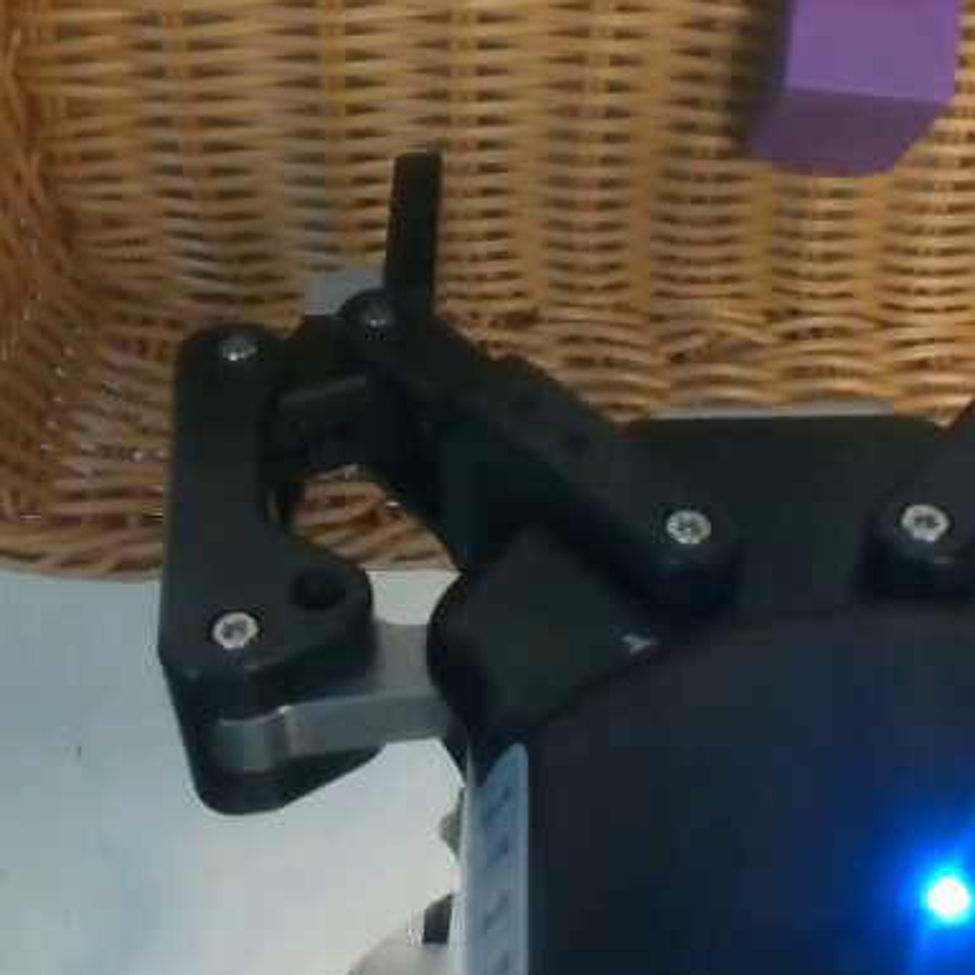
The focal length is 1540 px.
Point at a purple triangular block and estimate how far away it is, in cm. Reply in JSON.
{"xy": [862, 13], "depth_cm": 28.3}
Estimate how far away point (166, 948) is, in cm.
50.1
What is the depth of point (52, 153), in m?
0.311
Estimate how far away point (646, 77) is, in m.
0.307
